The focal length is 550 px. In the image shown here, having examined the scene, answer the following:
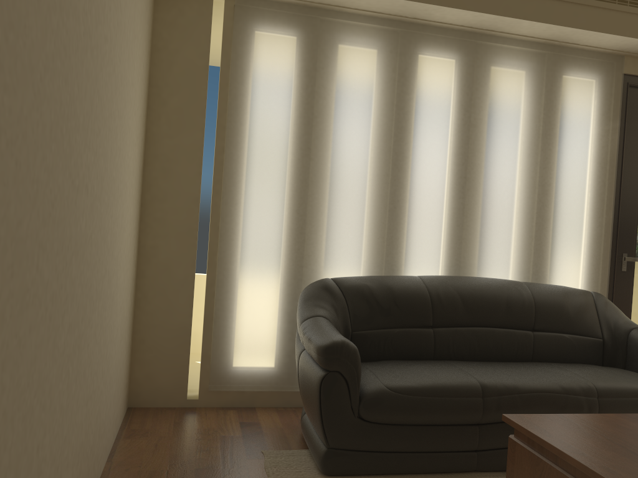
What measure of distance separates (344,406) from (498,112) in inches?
93.3

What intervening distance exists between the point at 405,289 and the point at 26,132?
8.32ft

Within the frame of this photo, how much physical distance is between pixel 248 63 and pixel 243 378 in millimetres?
1984

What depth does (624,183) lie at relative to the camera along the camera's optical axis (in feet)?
13.5

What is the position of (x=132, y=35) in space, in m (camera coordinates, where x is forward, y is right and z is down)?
(2.53, -0.85, -0.93)

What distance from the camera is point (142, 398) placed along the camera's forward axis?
3.39 m

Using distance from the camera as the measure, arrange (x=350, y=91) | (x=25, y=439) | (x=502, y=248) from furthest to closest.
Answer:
1. (x=502, y=248)
2. (x=350, y=91)
3. (x=25, y=439)

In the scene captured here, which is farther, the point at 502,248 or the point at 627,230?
the point at 627,230

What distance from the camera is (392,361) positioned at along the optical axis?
3.10m

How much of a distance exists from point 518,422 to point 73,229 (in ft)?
5.51

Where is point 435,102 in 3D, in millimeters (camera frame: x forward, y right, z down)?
(3737, 790, -925)

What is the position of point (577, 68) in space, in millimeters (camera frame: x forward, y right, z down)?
(3959, 1851, -1226)

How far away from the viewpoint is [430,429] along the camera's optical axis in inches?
105

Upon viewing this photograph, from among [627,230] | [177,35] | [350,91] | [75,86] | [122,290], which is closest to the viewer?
[75,86]

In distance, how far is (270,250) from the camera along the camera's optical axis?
139 inches

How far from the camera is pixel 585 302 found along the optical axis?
142 inches

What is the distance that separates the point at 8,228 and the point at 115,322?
1.64 meters

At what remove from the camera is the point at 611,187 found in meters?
4.04

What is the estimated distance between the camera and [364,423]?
8.54ft

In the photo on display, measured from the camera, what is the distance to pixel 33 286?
1.24m

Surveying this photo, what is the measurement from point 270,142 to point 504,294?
69.3 inches

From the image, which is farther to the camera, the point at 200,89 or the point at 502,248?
the point at 502,248

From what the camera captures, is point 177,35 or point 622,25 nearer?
point 177,35
